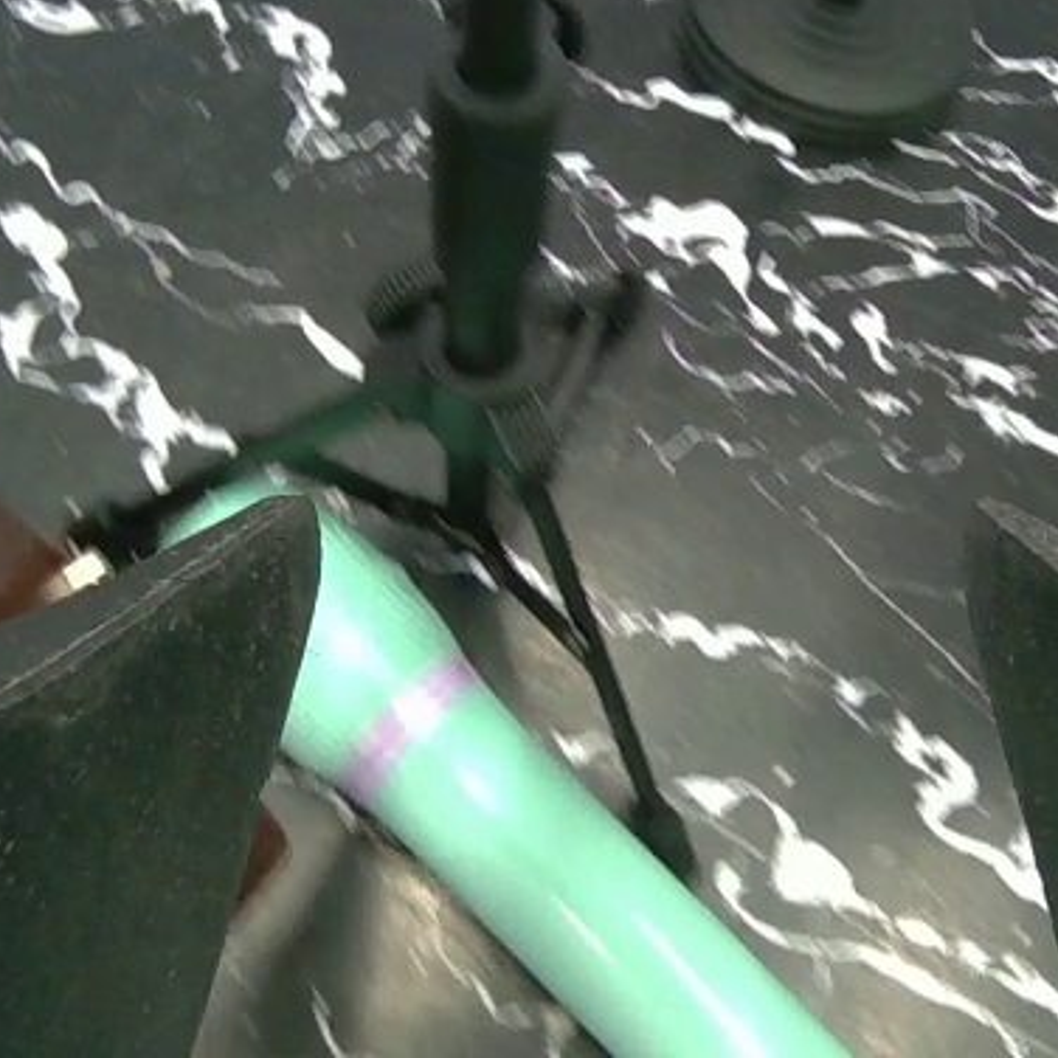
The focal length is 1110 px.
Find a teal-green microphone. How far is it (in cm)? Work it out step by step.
Location: (398, 721)
Endpoints: (458, 900), (582, 785)
Span in the image = sqrt((582 - 458)**2 + (900 - 785)**2) = 169 px
Actual span ~ 3.3 cm
Depth = focal length * actual span / span in the image = 1110 * 3.3 / 169 = 21.7 cm
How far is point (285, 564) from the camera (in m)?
0.136
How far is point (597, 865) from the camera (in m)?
0.222
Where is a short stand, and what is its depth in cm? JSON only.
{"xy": [485, 355], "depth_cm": 19.6}
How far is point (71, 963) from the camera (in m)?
0.086
